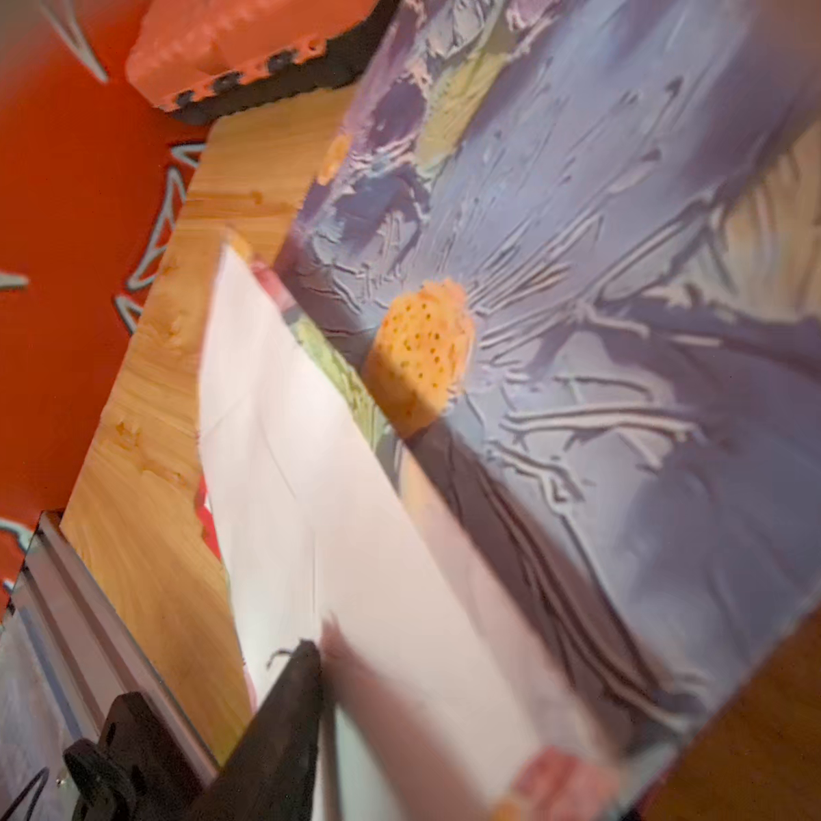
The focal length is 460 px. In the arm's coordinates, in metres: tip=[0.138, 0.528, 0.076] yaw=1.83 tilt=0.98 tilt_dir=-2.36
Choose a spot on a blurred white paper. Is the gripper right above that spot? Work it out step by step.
Blurred white paper: pixel (333, 532)
Spot straight below the gripper: (411, 662)
Error right in the picture ≈ -0.011 m
Error up in the picture ≈ 0.024 m
Picture right, in the arm's axes = (cos(yaw), sin(yaw)) = (cos(1.83), sin(1.83)) = (-0.256, 0.967)
Picture up, in the arm's axes = (-sin(yaw), cos(yaw)) = (-0.967, -0.256)
Move = error right · picture right + error up · picture up = -0.011 · (-0.256, 0.967) + 0.024 · (-0.967, -0.256) = (-0.020, -0.017) m
Target = tip + move = (0.138, 0.528) + (-0.020, -0.017) = (0.118, 0.511) m
Distance to move = √((-0.020)² + (-0.017)²) = 0.026 m
Lined up (within 0.02 m)? 0.026 ≥ 0.02, so no
